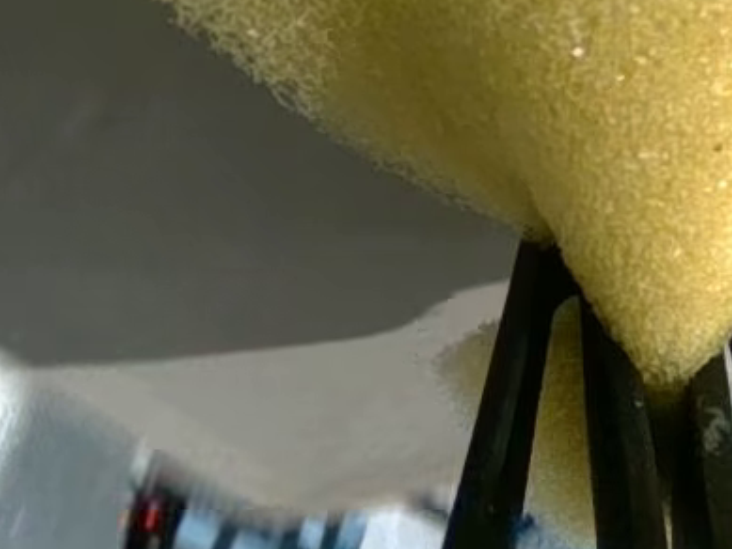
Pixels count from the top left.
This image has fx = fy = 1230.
Give the depth of the point at 55,502 relative to the camera.
A) 15.6 cm
B) 8.1 cm
C) 30.0 cm
D) 4.2 cm
C

what's the real distance the point at 53,439 to the point at 23,446
0.8 cm.

What's the camera's distance to the point at 40,452?
A) 29.8 cm
B) 90.3 cm
C) 51.8 cm
A

Could you estimate how far the point at 38,497 is from the camera?
A) 29.7 cm
B) 7.5 cm
C) 14.9 cm
A

How far into the scene is the point at 53,439, counting from the camera?
A) 12.3 cm
B) 19.2 cm
C) 30.1 cm
D) 47.0 cm
C

Compute the depth of the point at 23,446 in camera coordinates.
A) 29.4 cm
B) 62.0 cm
A

